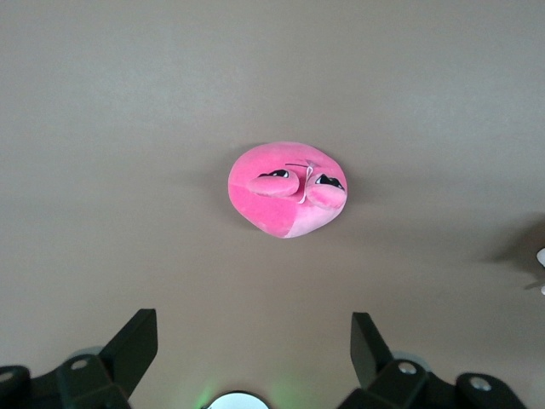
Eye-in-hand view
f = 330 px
Which direction, left or right, aligns the end effector with the toy located at (288, 188)?
Answer:
right
At what distance from the camera does the toy located at (288, 188) appear? Give it in metres.
Answer:
0.402
